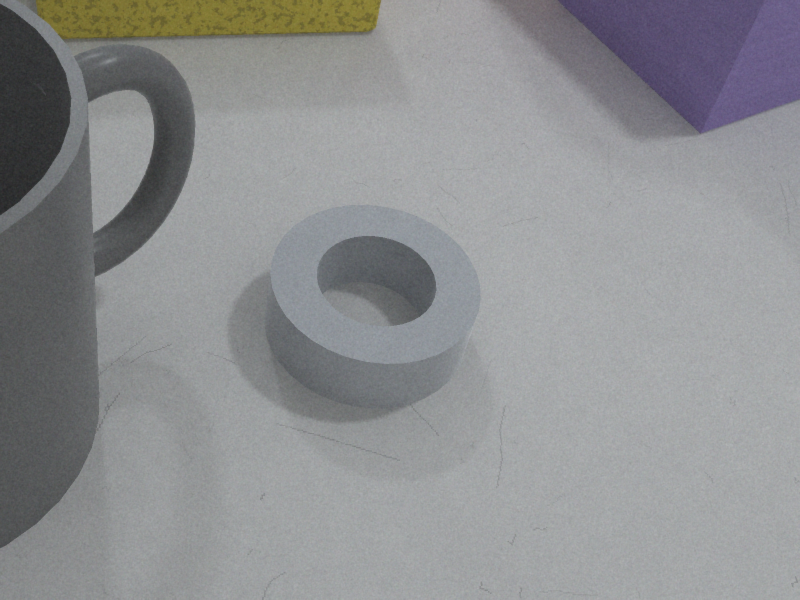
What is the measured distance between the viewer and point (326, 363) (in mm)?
287

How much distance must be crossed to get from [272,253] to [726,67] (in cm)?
16.7

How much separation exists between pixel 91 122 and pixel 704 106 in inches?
8.06

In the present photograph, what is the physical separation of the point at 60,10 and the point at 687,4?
0.21 m

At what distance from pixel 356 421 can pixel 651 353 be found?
9.1 cm

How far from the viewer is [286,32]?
0.39m

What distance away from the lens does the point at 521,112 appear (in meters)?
0.39

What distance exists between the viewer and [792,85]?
41.2cm

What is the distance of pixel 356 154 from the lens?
0.36 meters

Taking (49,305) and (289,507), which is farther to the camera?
(289,507)

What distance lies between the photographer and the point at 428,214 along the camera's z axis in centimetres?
34.9

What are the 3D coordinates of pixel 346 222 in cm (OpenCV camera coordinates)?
(-1.5, -2.1, 31.3)

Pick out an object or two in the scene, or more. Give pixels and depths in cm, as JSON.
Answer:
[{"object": "mug", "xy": [62, 245], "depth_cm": 21.1}]

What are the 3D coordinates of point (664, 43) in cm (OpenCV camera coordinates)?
(9.3, -9.0, 39.9)

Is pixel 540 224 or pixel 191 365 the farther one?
pixel 540 224

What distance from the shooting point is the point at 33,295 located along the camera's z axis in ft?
0.68

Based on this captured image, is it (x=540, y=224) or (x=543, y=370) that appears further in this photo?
(x=540, y=224)

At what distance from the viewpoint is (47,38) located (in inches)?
8.83
